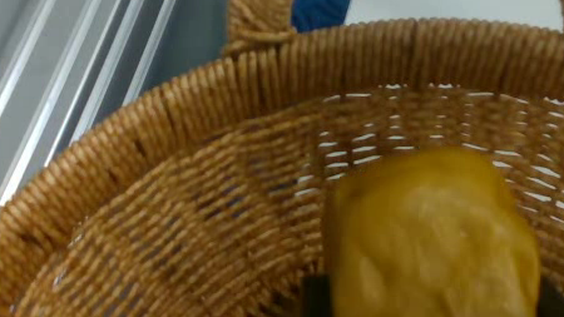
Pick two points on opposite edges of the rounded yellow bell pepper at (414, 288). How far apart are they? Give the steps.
Actual size ≈ 4.2 cm
Edges: (331, 288), (538, 288)
Size in pixels = 538 - 331 = 207 px
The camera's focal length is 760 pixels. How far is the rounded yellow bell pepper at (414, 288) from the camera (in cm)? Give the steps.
Distance from the camera = focal length · actual size / size in pixels = 760 · 4.2 / 207 = 15.4 cm
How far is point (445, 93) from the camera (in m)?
0.228
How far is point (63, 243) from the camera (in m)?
0.225
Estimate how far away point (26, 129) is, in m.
0.394
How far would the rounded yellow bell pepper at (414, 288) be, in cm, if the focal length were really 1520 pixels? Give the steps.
Distance from the camera = focal length · actual size / size in pixels = 1520 · 4.2 / 207 = 30.8 cm
